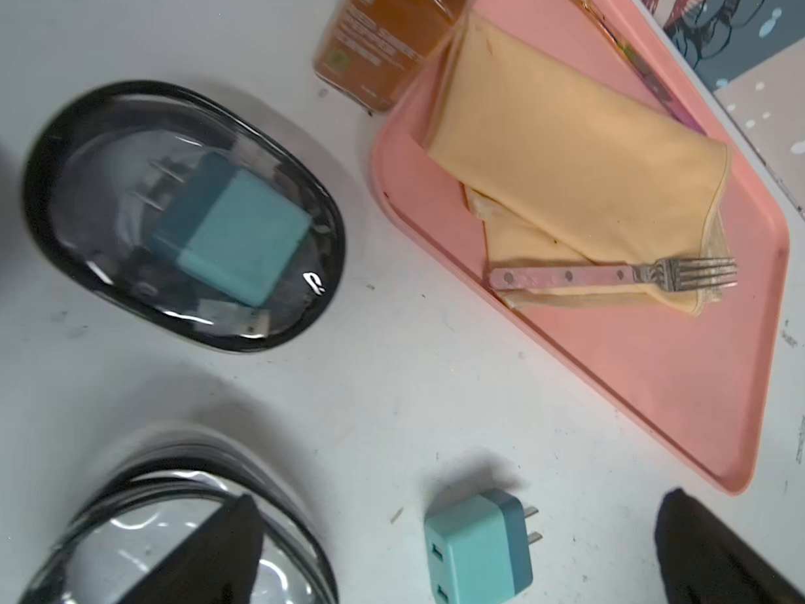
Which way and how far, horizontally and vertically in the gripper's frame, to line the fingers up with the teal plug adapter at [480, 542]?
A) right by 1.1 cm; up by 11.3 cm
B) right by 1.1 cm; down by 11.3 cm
B) right by 1.1 cm; down by 11.3 cm
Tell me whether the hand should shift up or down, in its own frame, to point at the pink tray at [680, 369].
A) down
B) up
A) down
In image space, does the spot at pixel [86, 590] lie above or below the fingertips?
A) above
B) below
B) below
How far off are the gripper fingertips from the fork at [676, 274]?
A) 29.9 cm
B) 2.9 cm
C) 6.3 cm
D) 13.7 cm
A) 29.9 cm
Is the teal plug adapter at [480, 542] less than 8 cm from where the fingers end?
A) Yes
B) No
B) No
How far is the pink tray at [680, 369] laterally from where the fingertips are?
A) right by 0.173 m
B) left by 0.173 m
A) right by 0.173 m
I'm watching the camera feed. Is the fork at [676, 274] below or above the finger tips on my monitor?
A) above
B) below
A) above
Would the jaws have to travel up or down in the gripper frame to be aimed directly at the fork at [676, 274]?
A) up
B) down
B) down
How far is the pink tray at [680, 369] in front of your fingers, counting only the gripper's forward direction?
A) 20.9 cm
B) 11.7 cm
A) 20.9 cm
